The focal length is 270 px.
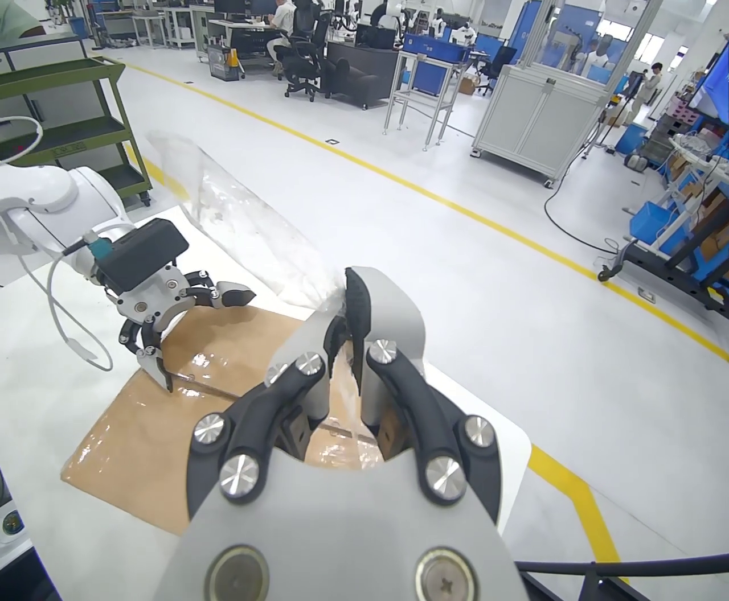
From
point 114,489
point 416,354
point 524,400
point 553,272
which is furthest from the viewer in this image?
point 553,272

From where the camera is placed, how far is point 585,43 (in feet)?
6.96

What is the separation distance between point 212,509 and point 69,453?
540 mm

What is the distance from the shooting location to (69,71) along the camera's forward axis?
1061 millimetres

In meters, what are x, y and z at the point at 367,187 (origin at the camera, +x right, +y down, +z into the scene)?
(0.125, -0.855, 2.140)

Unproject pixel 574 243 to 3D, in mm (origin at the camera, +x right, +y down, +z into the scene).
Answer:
(1778, -412, 2038)

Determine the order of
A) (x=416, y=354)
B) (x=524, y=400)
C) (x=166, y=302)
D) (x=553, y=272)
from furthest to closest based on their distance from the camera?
(x=553, y=272), (x=524, y=400), (x=166, y=302), (x=416, y=354)

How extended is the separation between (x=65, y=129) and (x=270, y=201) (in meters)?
1.12

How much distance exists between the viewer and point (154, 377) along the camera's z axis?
0.936 feet

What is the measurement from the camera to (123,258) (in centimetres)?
21.6

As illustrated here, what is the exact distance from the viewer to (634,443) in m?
1.07

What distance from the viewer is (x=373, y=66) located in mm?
3169

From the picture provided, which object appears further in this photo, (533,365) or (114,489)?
(533,365)

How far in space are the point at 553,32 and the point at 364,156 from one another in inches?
80.77

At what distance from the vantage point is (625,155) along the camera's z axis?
4.09 m

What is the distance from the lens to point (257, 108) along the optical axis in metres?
2.99

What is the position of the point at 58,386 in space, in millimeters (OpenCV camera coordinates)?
(-491, 152, 434)

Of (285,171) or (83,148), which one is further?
(285,171)

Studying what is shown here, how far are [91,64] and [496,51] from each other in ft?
21.52

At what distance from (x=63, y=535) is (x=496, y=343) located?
4.911ft

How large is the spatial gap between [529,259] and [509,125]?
171.4 cm

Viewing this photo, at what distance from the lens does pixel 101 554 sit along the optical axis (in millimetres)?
312

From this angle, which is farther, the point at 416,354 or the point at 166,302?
the point at 166,302
